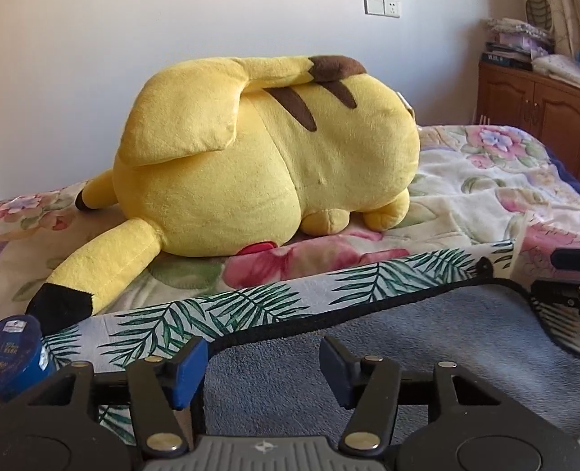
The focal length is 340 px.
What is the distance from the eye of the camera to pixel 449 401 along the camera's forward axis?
70 millimetres

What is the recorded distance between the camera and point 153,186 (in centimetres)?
31.0

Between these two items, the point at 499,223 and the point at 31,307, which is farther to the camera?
the point at 499,223

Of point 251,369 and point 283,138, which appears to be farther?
point 283,138

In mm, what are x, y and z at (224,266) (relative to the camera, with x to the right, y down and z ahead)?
(-69, 32, 350)

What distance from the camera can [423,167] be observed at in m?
0.59

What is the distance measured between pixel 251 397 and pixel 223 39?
1.30 m

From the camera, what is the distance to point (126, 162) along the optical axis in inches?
11.17

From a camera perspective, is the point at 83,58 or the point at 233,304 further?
the point at 83,58

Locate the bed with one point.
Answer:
[487,205]

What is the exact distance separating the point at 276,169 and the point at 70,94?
122.5 centimetres

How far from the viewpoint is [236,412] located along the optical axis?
0.596 ft

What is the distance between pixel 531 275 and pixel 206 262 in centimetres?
34.0

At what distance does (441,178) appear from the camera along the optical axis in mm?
562

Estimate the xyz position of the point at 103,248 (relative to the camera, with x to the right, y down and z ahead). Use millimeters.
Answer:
(-176, 10, 284)

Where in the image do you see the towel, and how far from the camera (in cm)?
(397,332), 23.5 cm

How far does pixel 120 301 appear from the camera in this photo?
0.956ft

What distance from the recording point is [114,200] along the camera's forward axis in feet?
1.48

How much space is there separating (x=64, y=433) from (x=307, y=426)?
15.5 centimetres
